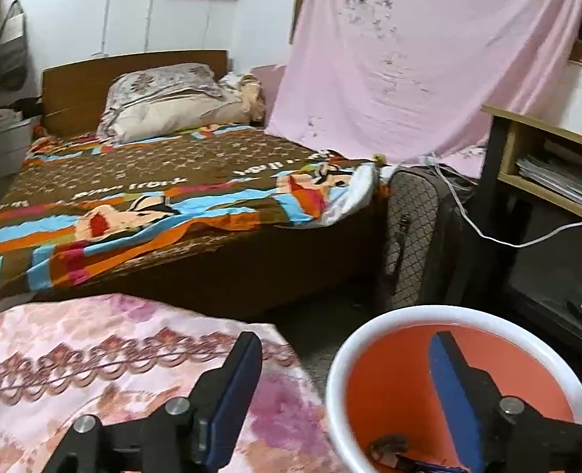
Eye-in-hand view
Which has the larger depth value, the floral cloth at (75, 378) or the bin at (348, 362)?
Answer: I think the bin.
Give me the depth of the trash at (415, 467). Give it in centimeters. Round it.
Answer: Estimated at 40 cm.
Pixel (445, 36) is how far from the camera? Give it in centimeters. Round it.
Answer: About 94 cm from the camera.
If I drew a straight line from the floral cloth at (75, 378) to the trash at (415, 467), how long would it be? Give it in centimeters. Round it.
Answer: approx 47 cm
